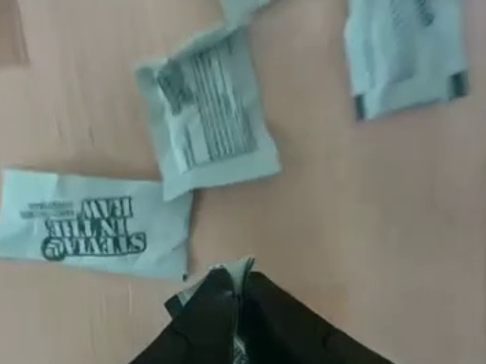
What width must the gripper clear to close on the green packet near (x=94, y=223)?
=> 2.9 cm
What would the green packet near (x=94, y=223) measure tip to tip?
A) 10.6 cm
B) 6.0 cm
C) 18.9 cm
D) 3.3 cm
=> B)
